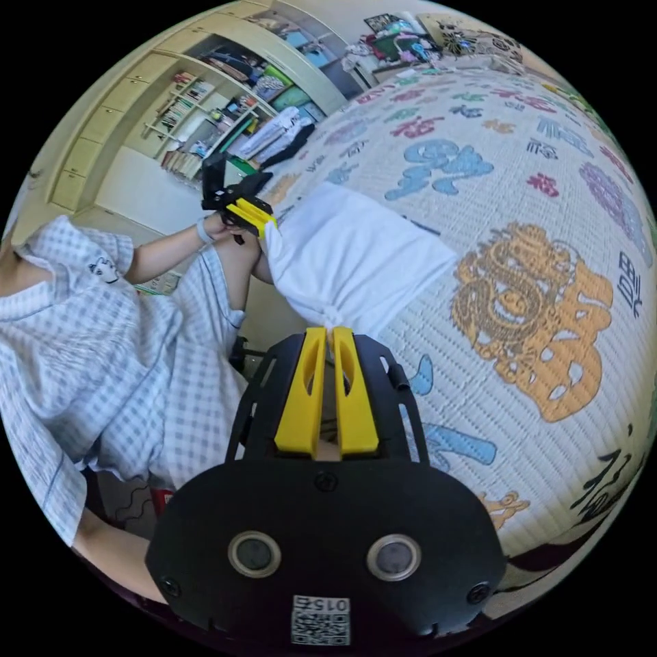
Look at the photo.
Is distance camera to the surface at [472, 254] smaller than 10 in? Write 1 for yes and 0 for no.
1
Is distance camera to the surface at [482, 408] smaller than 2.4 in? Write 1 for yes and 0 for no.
0
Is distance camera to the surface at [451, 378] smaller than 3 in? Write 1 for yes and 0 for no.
0
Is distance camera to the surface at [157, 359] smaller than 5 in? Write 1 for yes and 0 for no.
0
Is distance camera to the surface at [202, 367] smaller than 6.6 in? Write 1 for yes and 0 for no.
0
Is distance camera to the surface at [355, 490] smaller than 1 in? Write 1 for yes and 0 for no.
0
